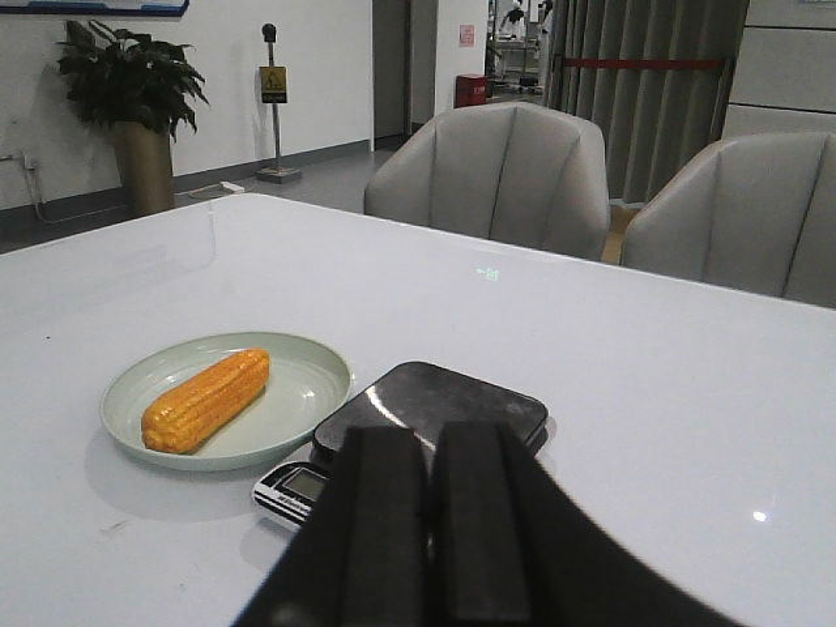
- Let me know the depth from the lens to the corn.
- The camera is 48.0 cm from the corn.
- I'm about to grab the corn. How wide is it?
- roughly 4.4 cm
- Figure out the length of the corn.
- It comes to about 12.7 cm.
